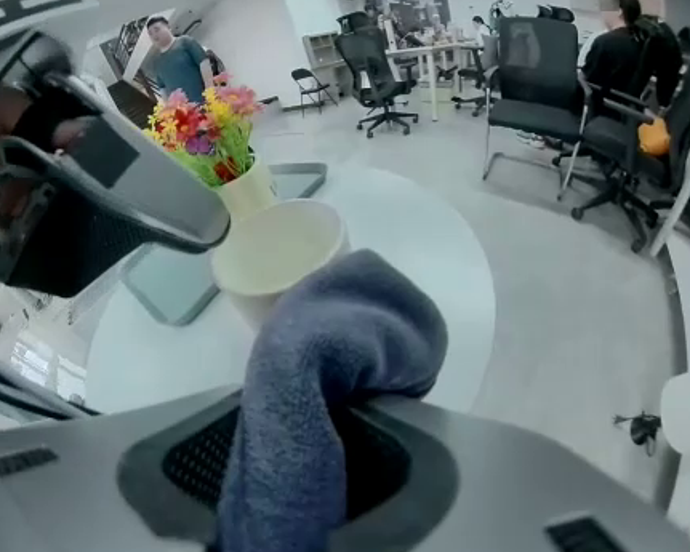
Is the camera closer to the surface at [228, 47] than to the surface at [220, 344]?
No
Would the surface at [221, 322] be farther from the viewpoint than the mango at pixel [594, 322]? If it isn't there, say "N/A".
N/A
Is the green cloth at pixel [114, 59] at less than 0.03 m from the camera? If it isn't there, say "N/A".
N/A
